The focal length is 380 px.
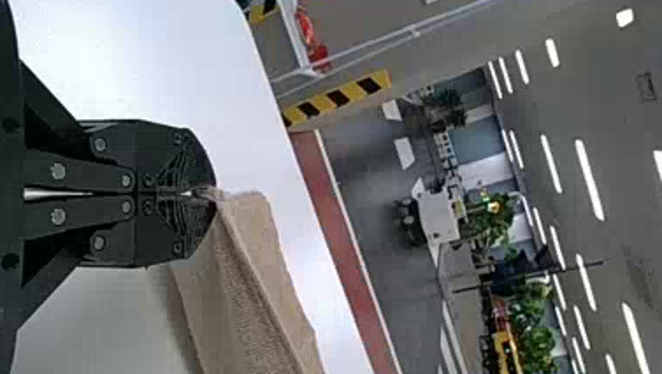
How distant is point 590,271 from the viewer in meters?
7.104

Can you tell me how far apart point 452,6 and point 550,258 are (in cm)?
549.0

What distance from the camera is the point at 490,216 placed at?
8.659 meters

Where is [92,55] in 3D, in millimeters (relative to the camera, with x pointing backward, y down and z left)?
(-348, -119, 215)

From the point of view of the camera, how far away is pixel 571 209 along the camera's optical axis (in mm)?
7234

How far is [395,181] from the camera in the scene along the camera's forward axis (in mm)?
5803

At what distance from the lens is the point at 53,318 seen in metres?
0.264

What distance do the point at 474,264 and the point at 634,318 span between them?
4.223 meters

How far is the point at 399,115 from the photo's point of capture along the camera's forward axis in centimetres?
843.4

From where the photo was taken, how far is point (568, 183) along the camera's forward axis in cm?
693.4

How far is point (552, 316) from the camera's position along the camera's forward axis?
11967 mm

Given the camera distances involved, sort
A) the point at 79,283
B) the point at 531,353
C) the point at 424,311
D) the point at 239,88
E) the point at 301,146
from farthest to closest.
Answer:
1. the point at 531,353
2. the point at 424,311
3. the point at 301,146
4. the point at 239,88
5. the point at 79,283

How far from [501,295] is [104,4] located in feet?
47.126

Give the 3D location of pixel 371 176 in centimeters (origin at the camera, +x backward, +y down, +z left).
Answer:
(-450.7, -12.4, -48.2)

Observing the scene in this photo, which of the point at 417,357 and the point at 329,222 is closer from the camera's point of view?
the point at 329,222

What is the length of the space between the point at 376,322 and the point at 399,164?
3.861m

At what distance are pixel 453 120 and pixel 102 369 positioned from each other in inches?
500.62

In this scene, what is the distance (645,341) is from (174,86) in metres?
7.121

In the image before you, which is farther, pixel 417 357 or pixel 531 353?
pixel 531 353

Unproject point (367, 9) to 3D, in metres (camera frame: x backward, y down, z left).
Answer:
(-2.027, -0.944, -0.198)

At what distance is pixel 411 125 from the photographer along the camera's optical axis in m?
9.824

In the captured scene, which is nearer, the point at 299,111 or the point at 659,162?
the point at 299,111

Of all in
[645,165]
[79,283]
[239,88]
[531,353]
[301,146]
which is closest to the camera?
[79,283]
